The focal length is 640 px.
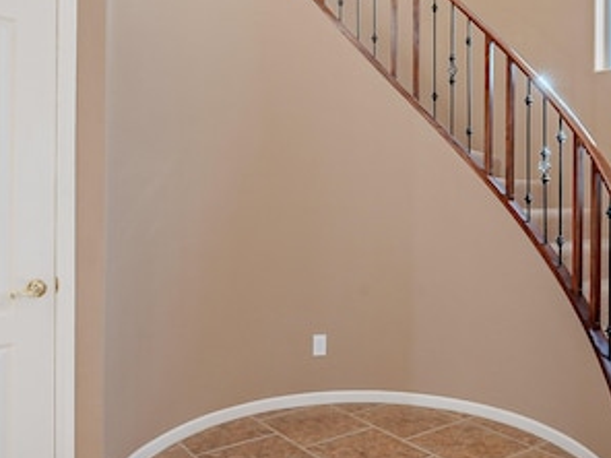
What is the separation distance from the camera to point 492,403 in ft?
12.2

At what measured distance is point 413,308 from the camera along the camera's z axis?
395 cm

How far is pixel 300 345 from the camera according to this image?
398cm

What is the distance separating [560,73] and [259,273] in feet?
8.80

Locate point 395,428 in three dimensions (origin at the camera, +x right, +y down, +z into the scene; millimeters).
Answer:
(513, 1103, 3640)

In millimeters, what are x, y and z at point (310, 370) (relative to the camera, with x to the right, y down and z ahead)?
(46, 857, 4016)

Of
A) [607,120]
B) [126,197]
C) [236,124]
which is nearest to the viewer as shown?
[126,197]

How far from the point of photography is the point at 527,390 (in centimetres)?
350

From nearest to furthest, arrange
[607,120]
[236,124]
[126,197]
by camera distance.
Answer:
[126,197], [236,124], [607,120]

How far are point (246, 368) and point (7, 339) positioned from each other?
161 cm

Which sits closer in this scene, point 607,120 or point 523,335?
point 523,335

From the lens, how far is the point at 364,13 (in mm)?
5158

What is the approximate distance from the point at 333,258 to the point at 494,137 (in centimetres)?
181

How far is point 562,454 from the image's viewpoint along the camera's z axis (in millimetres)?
3232

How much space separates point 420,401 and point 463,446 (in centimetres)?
62

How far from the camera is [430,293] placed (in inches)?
153

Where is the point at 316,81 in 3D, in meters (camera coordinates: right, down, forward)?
(0.08, -0.89, 3.79)

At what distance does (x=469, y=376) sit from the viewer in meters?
3.79

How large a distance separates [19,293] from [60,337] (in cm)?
23

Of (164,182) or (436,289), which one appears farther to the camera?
(436,289)

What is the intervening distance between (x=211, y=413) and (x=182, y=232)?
1.05 metres

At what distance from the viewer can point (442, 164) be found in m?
3.71

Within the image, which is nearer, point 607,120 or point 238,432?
point 238,432
